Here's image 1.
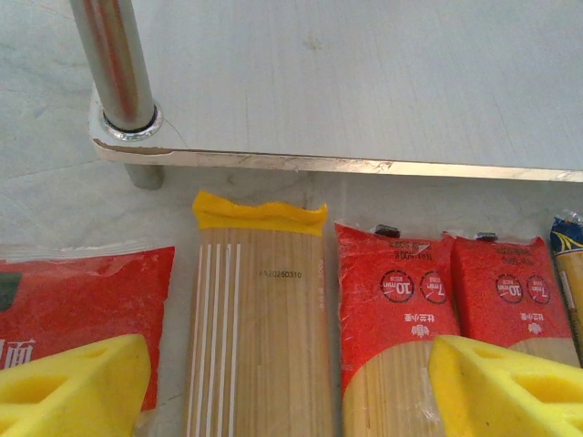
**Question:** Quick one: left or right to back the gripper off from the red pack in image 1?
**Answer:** left

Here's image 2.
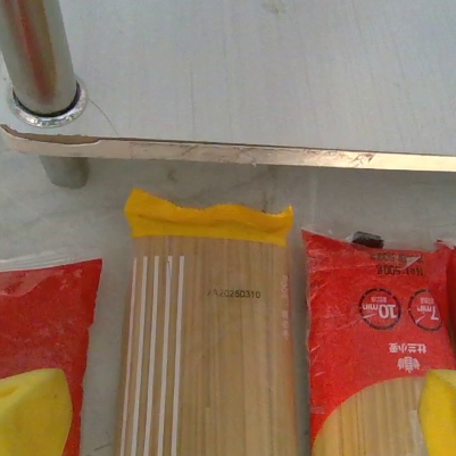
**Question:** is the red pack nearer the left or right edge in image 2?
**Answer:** right

